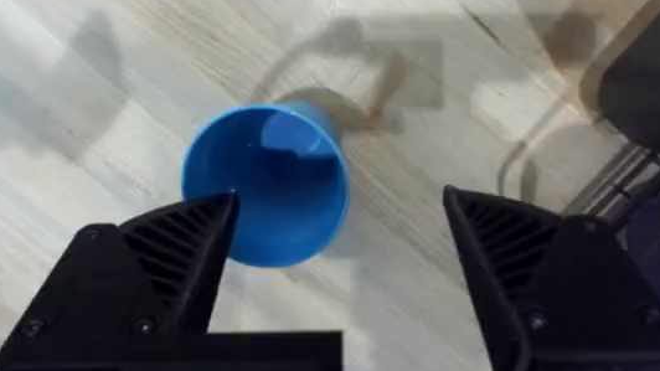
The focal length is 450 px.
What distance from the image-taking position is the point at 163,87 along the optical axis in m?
0.298

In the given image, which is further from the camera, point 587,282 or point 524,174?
point 524,174

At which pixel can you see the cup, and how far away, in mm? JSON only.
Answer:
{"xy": [264, 186], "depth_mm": 287}

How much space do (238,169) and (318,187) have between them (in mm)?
51

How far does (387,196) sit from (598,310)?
19.2 centimetres

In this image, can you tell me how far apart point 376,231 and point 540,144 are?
0.121 metres

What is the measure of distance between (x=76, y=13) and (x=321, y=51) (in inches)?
6.34

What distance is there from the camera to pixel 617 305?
11.9 cm

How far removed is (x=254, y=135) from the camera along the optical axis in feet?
0.969

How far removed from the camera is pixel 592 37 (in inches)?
10.59

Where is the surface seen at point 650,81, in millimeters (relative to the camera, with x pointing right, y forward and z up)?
(135, 188, 44)

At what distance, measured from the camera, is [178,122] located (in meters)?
0.304

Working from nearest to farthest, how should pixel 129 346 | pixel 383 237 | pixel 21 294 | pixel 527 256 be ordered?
1. pixel 129 346
2. pixel 527 256
3. pixel 383 237
4. pixel 21 294

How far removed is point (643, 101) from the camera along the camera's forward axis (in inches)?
7.65

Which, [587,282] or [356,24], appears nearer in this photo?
[587,282]

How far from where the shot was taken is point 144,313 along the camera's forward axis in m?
0.124

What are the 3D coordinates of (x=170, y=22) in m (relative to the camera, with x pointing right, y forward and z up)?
(-0.102, 0.286, 0.104)

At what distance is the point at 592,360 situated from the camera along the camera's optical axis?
108mm
